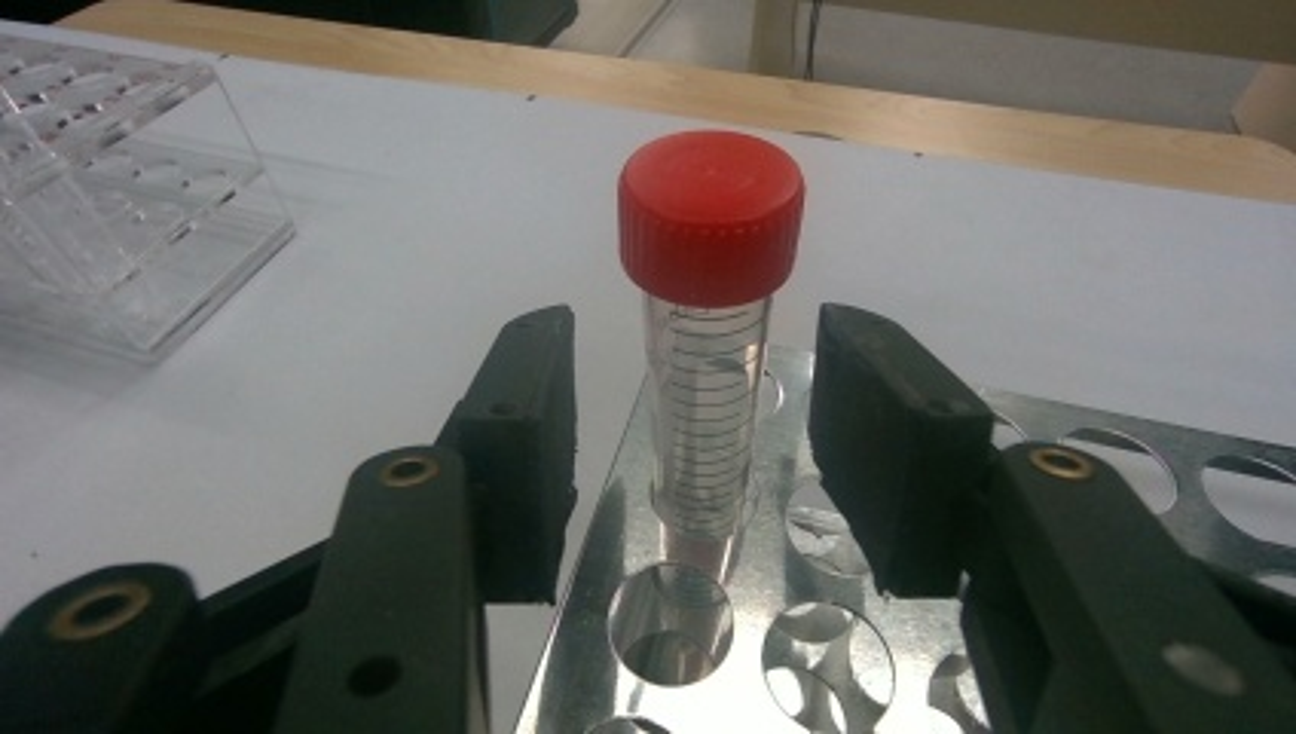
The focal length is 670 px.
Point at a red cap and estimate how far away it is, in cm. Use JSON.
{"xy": [713, 191], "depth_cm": 7.1}
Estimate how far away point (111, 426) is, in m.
0.216
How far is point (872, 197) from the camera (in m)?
0.295
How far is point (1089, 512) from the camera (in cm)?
6.3
